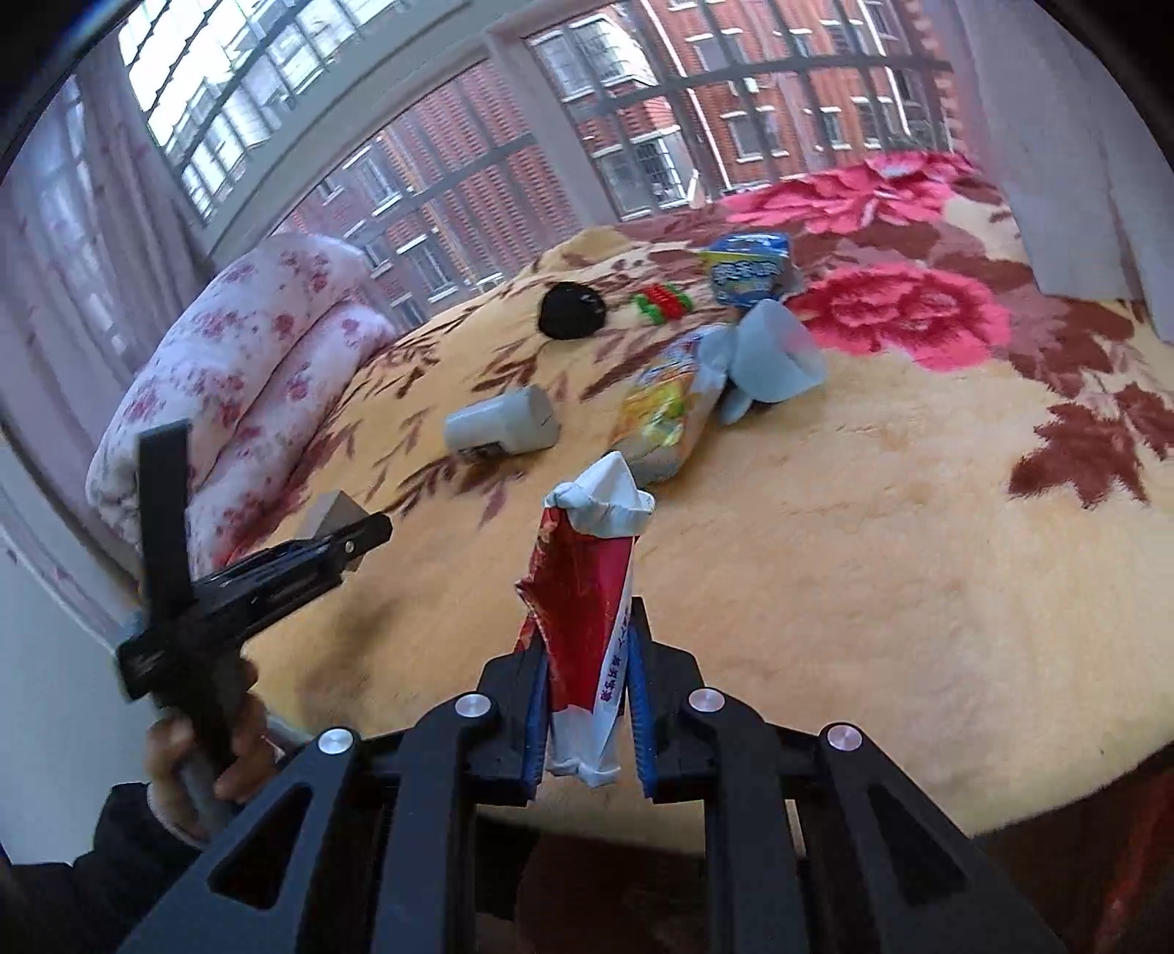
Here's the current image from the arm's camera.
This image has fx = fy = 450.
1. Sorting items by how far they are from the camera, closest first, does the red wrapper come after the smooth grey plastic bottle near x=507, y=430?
No
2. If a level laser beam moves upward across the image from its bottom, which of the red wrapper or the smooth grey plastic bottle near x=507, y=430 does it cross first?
The red wrapper
